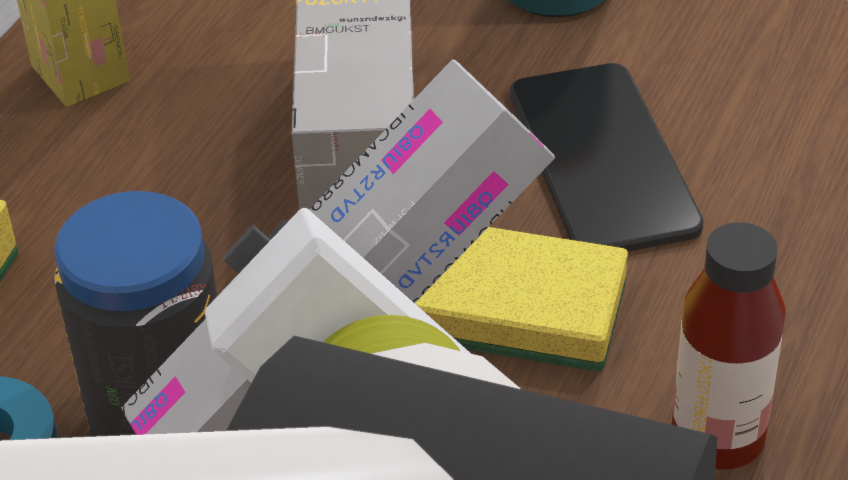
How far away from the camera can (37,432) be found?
0.865 m

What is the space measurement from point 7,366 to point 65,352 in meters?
0.029

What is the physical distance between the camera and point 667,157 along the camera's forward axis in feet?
3.307

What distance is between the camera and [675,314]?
935 mm

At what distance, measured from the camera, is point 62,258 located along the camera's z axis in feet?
2.634

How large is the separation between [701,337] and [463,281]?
152 millimetres

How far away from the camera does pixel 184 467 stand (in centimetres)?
40.1

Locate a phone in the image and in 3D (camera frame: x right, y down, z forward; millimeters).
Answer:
(606, 159), at (99, -44, 1008)

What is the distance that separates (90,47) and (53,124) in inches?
1.93

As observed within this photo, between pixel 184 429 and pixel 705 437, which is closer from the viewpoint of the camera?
pixel 705 437

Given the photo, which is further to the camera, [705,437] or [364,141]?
[364,141]

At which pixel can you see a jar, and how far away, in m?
(128, 295), 0.791 m

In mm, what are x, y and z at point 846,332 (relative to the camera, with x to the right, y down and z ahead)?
(210, 46, 923)

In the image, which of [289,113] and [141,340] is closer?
[141,340]

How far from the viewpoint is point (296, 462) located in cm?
42.4

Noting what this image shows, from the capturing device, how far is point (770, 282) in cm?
80.0

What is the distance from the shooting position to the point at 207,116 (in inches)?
41.59

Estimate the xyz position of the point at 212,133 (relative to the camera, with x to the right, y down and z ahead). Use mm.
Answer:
(-119, -60, 1046)

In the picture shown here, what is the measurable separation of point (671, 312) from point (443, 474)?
0.501 m
